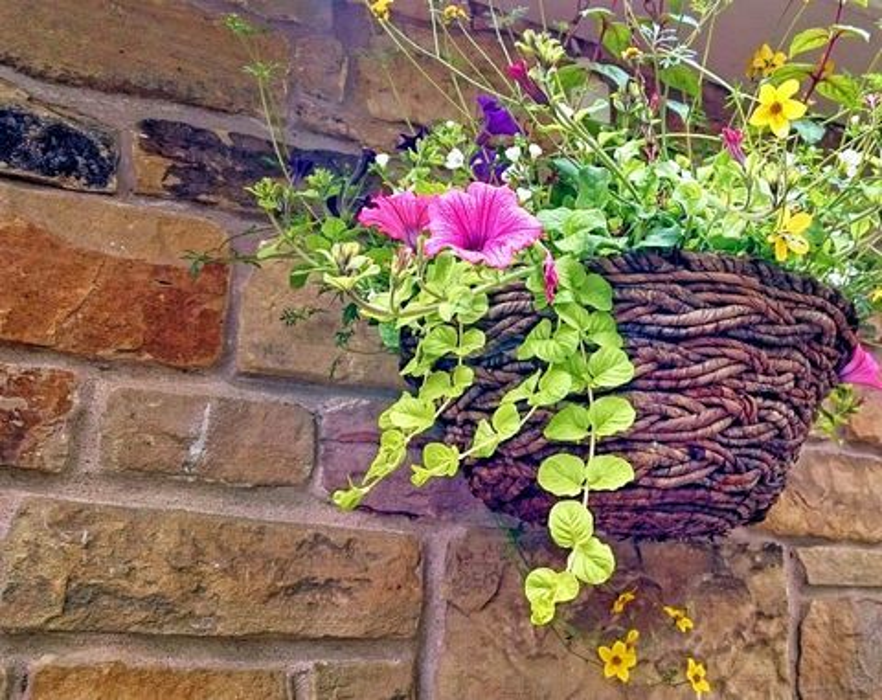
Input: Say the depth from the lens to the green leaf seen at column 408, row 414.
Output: 109.2cm
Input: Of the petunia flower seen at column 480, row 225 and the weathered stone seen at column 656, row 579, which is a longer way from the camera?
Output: the weathered stone
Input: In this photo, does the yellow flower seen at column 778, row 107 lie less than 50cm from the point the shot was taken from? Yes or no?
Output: no
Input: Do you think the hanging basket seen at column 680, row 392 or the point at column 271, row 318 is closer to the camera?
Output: the hanging basket seen at column 680, row 392
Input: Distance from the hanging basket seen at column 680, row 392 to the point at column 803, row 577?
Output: 49.7cm
